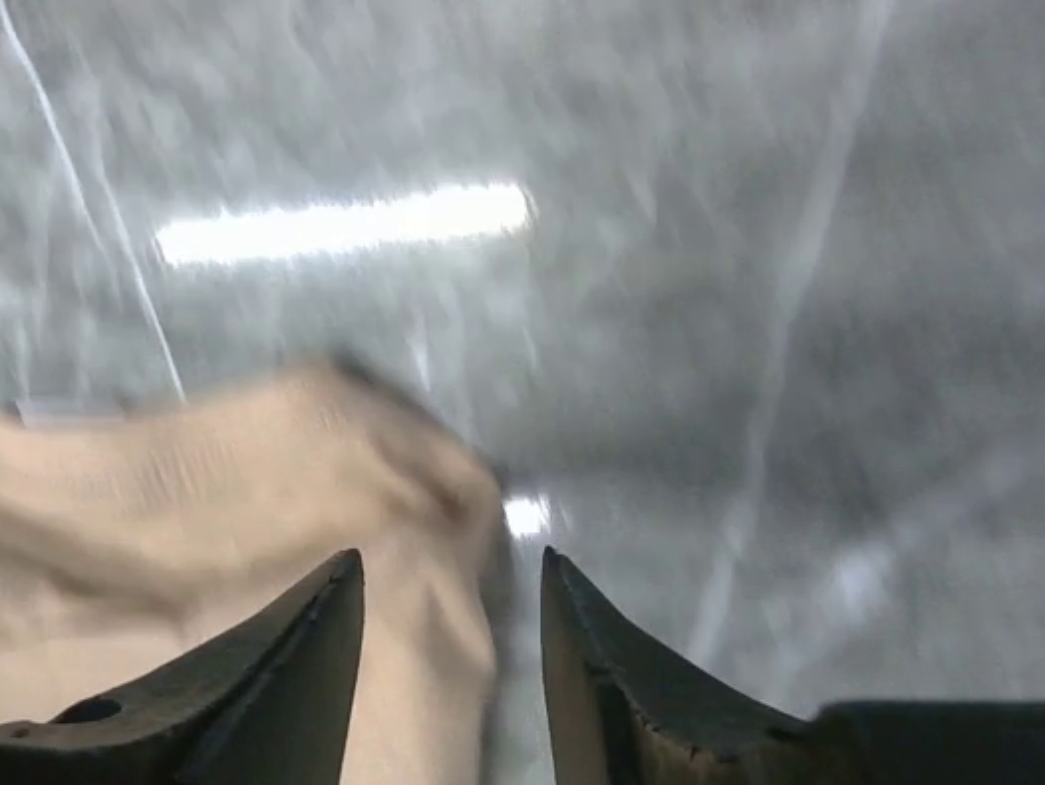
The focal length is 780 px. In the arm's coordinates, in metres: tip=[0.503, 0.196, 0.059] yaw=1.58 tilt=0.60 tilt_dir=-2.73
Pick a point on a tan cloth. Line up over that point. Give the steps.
Tan cloth: at (16, 571)
Where the gripper would land: (495, 505)
Gap right in the picture: about -0.137 m
Gap up in the picture: about -0.032 m
Picture right, in the arm's axes = (cos(yaw), sin(yaw)) = (cos(1.58), sin(1.58)) = (-0.009, 1.000)
Picture up, in the arm's axes = (-sin(yaw), cos(yaw)) = (-1.000, -0.009)
Move = gap right * picture right + gap up * picture up = -0.137 * (-0.009, 1.000) + (-0.032) * (-1.000, -0.009) = (0.033, -0.137) m
Target = tip + move = (0.503, 0.196) + (0.033, -0.137) = (0.536, 0.059) m
Distance to move = sqrt(0.033^2 + (-0.137)^2) = 0.141 m
Lined up before moving (within 0.02 m)? 0.141 >= 0.02, so no
